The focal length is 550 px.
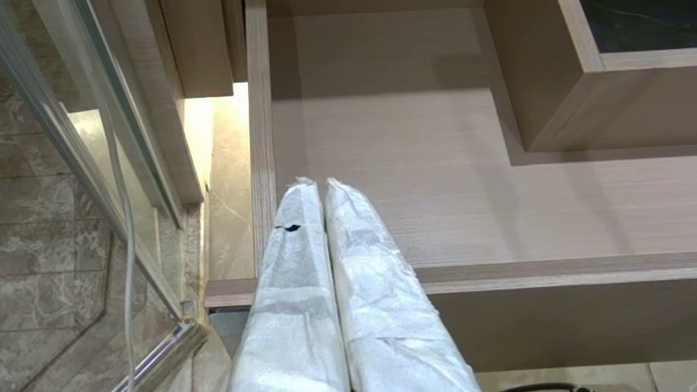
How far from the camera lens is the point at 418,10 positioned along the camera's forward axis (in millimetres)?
626

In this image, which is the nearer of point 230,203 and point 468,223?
point 468,223

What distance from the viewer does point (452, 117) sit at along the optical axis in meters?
0.578

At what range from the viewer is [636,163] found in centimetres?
58.1

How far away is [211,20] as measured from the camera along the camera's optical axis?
0.516 metres

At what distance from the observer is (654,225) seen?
0.553 m

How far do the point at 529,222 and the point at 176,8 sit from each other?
15.16 inches

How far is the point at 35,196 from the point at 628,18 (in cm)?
77.5

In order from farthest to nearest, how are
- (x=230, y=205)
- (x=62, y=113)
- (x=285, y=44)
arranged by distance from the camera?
(x=230, y=205)
(x=285, y=44)
(x=62, y=113)

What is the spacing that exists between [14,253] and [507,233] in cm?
57.9

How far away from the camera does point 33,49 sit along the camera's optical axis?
277mm

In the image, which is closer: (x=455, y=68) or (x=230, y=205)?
(x=455, y=68)

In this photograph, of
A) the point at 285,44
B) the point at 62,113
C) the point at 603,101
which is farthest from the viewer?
the point at 285,44

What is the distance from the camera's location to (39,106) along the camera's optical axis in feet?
0.923

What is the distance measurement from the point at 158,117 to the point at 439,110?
0.287m

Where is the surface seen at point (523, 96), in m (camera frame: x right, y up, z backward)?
(0.166, 0.095, -0.564)

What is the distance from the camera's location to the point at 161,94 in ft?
1.706

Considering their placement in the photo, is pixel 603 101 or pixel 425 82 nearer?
pixel 603 101

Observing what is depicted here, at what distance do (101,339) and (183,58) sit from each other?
0.338 metres

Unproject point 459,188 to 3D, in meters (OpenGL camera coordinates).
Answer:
(0.104, 0.006, -0.546)

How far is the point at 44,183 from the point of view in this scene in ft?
2.262

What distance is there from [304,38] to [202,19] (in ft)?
0.397

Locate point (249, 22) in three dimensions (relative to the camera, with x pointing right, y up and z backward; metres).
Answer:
(-0.081, 0.140, -0.442)
